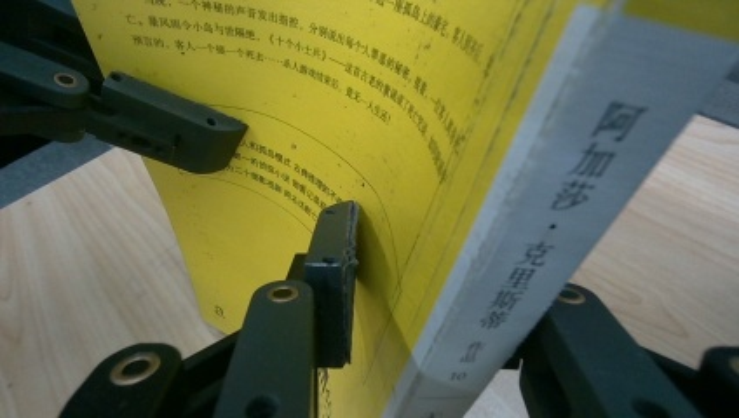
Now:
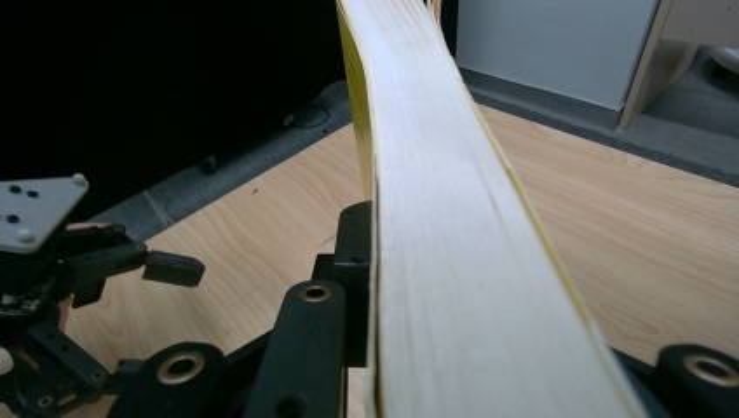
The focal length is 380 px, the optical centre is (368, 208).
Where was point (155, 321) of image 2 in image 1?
[53, 283]
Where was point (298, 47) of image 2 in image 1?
out of view
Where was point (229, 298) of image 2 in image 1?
[143, 256]
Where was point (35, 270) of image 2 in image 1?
out of view
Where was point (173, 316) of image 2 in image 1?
[75, 276]
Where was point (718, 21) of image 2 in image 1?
out of view
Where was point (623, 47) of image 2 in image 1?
out of view
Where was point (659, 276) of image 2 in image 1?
[648, 235]
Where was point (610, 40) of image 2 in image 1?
out of view
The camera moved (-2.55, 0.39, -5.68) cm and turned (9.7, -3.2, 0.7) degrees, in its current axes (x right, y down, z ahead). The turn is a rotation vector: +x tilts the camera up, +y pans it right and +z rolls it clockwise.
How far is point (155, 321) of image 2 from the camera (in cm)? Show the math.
Same point in image 1: (53, 283)
Lens distortion: small
With the camera's turn undone = (53, 283) rotated by (-9.7, 3.2, -0.7) degrees = (74, 352)
Shift in x = 74 − 155 = -81 px
Pixels from centre = 74 − 368 = -294 px
Depth = (focal length × move right − pixels from centre × move ahead) ÷ shift = (380 × (-2.55) − (-294) × (-5.68)) ÷ (-81) = (-969 − 1669.92) ÷ (-81) = -2638.92 ÷ (-81) = 32.6 cm
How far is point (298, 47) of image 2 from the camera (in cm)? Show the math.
Same point in image 1: out of view, so can't triangulate
Estimated depth ≈ 142.4 cm
